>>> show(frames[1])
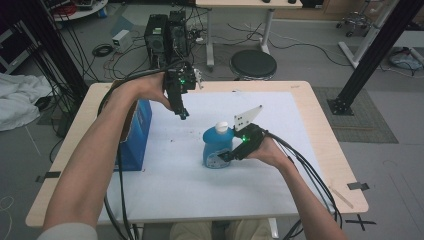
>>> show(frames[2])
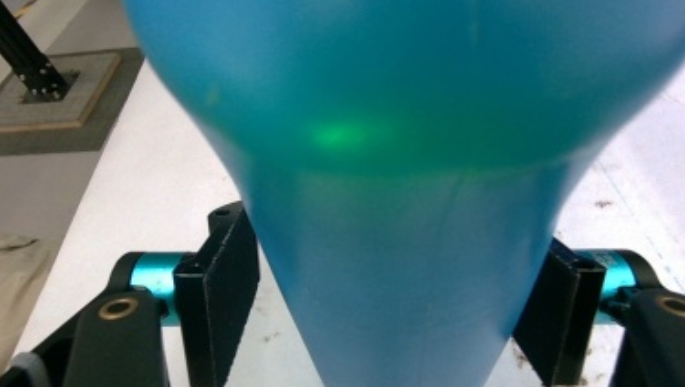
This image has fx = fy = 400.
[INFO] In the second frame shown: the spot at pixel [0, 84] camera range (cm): 148.9
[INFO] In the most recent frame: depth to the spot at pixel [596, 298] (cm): 7.4
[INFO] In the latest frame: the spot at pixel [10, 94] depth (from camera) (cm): 143.5
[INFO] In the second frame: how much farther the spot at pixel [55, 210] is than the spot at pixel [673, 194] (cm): 90.5
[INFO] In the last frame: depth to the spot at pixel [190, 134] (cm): 26.2
